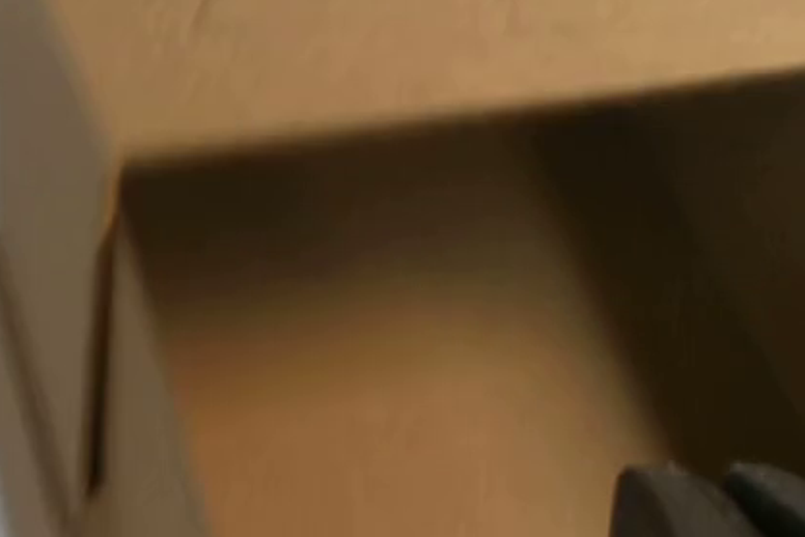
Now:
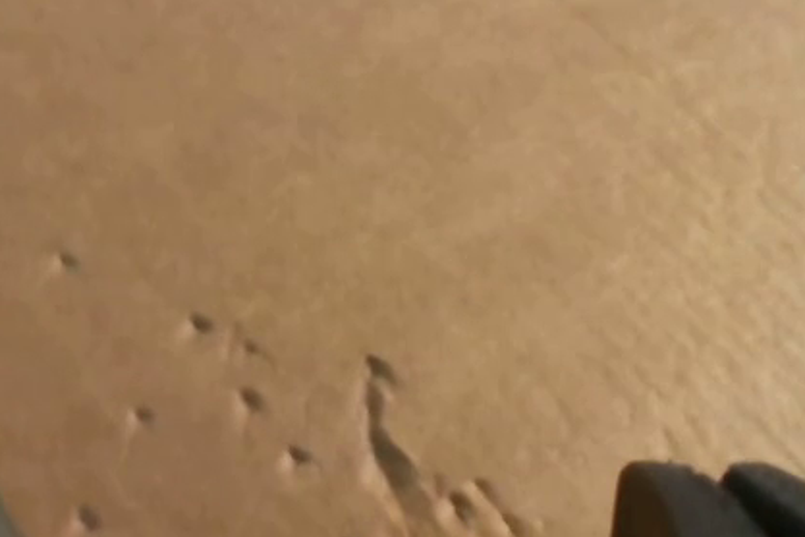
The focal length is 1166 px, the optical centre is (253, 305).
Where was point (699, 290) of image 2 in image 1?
[379, 2]
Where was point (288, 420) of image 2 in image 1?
out of view
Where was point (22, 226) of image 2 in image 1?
out of view
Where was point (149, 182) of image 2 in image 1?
out of view
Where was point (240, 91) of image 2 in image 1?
out of view
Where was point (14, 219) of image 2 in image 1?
out of view
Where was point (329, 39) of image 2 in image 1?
out of view
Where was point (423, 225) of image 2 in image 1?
out of view
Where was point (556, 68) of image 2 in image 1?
out of view
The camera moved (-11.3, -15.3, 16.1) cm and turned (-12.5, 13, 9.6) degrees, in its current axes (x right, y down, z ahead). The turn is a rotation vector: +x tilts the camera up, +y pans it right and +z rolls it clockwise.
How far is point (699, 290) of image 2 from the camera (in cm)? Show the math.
In image 1: (379, 2)
Lens distortion: small
Corrected for the turn = (379, 2) rotated by (12.5, -13, -9.6) degrees = (32, -289)
Parallax in x = 32 - 699 = -667 px
Pixels from centre = 32 - 253 = -221 px
Depth = (focal length × move right - pixels from centre × move ahead) / parallax = (1166 × (-11.3) - (-221) × 16.1) / (-667) = (-13175.8 - (-3558.1)) / (-667) = -9617.7 / (-667) = 14.4 cm
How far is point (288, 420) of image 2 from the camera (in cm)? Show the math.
In image 1: out of view, so can't triangulate
Depth ≈ 12.1 cm
